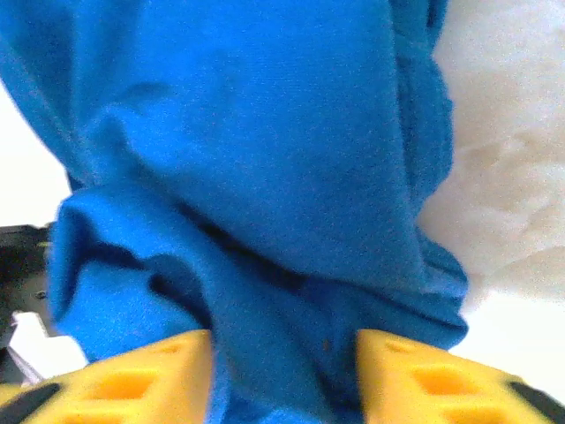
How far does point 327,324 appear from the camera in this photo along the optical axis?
9.3 centimetres

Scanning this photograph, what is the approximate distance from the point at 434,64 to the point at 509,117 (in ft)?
0.084

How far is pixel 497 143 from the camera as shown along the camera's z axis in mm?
99

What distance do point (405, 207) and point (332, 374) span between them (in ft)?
0.155

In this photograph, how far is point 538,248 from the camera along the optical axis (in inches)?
3.85

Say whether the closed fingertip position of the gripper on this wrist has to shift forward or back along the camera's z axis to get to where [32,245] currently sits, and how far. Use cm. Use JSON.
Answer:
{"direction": "forward", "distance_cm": 6.9}

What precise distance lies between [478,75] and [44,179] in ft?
1.219

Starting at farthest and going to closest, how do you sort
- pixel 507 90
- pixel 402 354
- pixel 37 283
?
pixel 37 283 → pixel 507 90 → pixel 402 354

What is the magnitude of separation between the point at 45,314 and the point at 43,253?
38 mm

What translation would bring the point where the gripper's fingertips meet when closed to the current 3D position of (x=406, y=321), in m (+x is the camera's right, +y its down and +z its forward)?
(0.035, -0.005, 0.005)

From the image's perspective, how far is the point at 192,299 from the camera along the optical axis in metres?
0.094

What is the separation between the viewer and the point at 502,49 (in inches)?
3.71

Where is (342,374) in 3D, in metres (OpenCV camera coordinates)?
(0.016, 0.042, 0.091)

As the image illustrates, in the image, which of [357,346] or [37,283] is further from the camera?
[37,283]

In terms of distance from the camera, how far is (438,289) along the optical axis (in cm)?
10.0

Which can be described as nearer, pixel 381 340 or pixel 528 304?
pixel 381 340

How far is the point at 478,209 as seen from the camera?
0.106 metres

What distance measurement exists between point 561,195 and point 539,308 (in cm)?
3.4

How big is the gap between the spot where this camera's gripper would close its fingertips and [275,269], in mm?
21

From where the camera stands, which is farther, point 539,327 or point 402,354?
point 539,327

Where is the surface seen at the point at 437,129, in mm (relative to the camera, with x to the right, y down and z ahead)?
(43, -24, 97)

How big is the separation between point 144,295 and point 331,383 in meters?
0.056

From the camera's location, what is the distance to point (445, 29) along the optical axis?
102mm

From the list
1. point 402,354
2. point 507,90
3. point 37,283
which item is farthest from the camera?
point 37,283

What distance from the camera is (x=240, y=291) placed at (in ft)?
0.284

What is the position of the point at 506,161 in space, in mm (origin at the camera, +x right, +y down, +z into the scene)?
(64, -16, 99)

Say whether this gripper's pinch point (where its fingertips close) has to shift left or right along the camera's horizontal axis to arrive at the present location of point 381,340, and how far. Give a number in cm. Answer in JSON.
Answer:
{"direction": "right", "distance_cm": 2.3}
